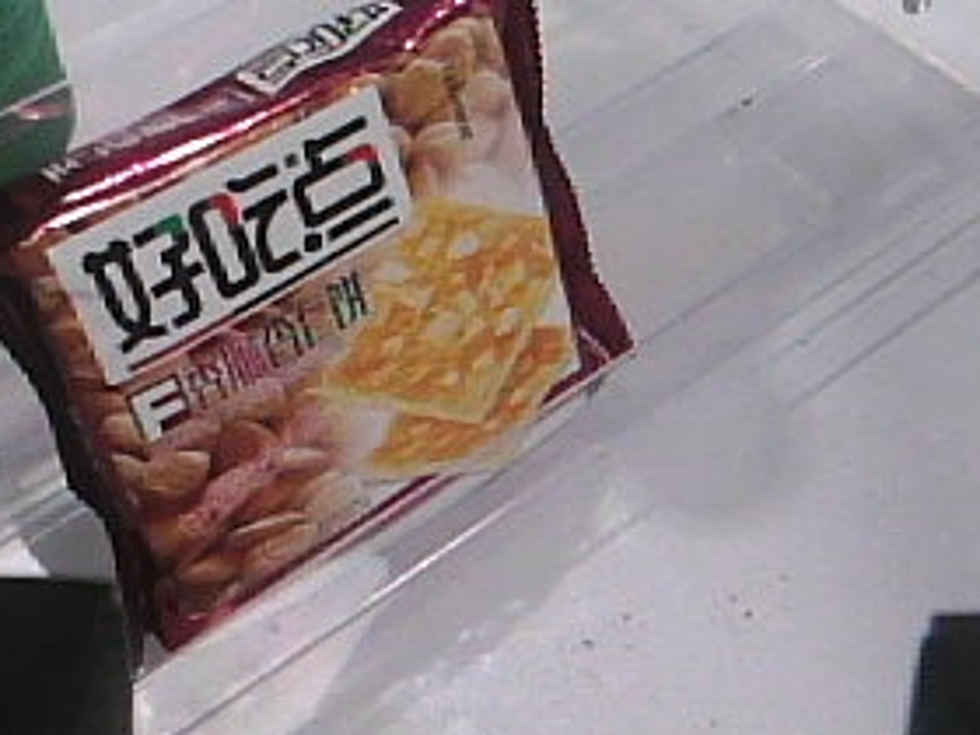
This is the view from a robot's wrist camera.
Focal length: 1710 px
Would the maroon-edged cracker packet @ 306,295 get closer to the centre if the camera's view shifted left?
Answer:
yes
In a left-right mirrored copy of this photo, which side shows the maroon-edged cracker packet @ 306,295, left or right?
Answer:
right
